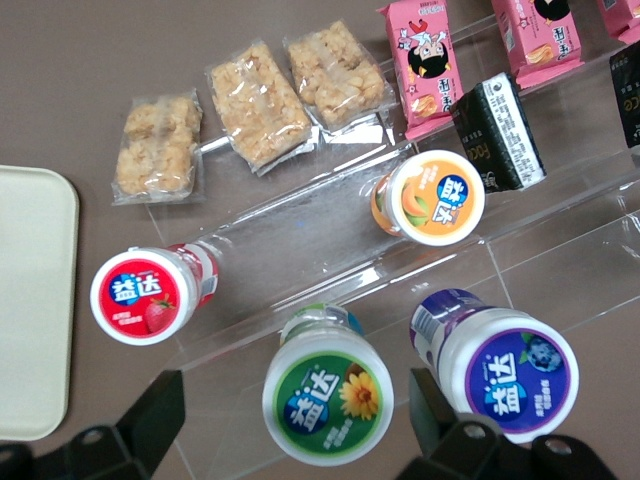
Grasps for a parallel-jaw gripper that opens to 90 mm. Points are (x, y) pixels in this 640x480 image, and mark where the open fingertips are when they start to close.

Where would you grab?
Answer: [[136, 231], [183, 344]]

